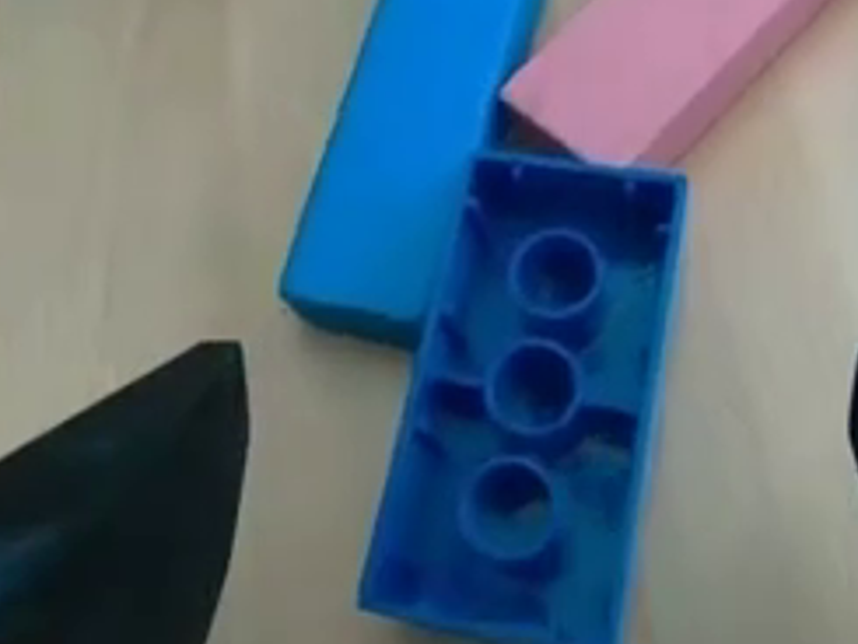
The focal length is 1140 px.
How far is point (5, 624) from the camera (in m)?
0.061
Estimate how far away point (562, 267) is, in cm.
15.9
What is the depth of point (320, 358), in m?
0.178
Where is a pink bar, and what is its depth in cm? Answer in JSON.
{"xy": [653, 57], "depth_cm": 17.4}
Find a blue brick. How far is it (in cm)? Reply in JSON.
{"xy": [499, 565], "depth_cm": 14.0}
